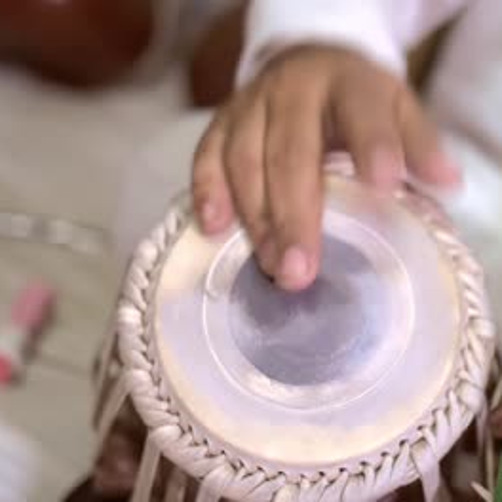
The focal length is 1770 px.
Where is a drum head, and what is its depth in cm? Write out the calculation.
Position in the image: (312, 337)
Edge pixels: (164, 371), (461, 303)
Apparent span = √((461 - 164)² + (371 - 303)²) = 305 px
Real span ≈ 13.5 cm
Distance from the camera = focal length · real span / apparent span = 1770 · 13.5 / 305 = 78.3 cm
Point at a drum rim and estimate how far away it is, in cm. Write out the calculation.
Position in the image: (345, 474)
Edge pixels: (124, 367), (485, 375)
Apparent span = √((485 - 124)² + (375 - 367)²) = 361 px
Real span ≈ 15.8 cm
Distance from the camera = focal length · real span / apparent span = 1770 · 15.8 / 361 = 77.5 cm
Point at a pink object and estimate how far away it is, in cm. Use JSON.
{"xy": [18, 335], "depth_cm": 103.5}
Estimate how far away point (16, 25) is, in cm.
122.4
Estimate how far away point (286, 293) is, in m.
0.801
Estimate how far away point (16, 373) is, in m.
1.019
